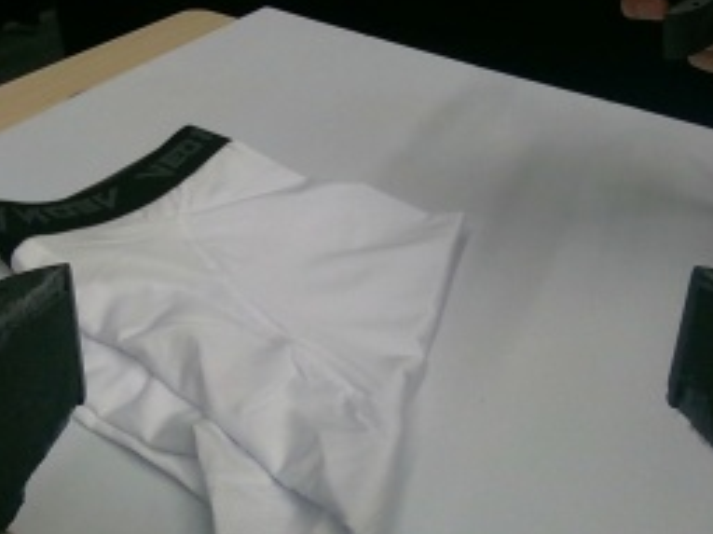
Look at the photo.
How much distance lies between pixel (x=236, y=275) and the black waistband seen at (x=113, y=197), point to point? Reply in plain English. Pixel (x=236, y=275) and the black waistband seen at (x=113, y=197) are 3.9 in apart.
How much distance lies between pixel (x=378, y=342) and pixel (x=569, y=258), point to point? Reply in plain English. Pixel (x=378, y=342) and pixel (x=569, y=258) are 5.9 in apart.
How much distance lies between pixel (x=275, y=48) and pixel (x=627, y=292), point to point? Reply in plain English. Pixel (x=275, y=48) and pixel (x=627, y=292) are 15.5 in apart.
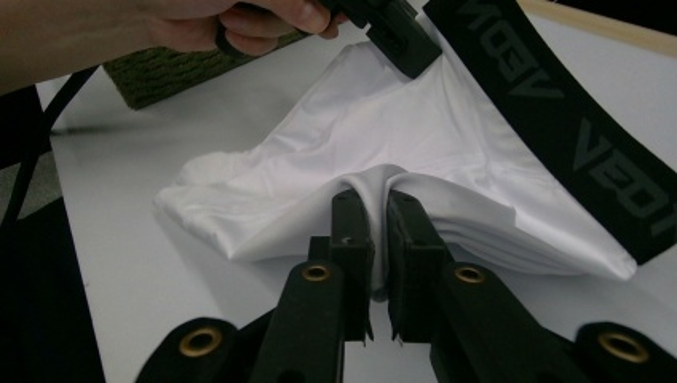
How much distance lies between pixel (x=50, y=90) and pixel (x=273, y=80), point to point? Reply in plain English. Pixel (x=50, y=90) and pixel (x=273, y=80) are 9.8 in apart.
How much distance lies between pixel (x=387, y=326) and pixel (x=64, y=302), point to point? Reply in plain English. Pixel (x=387, y=326) and pixel (x=64, y=302) are 8.1 in apart.
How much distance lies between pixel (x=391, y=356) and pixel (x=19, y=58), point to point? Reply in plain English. Pixel (x=391, y=356) and pixel (x=19, y=58) are 11.3 in apart.
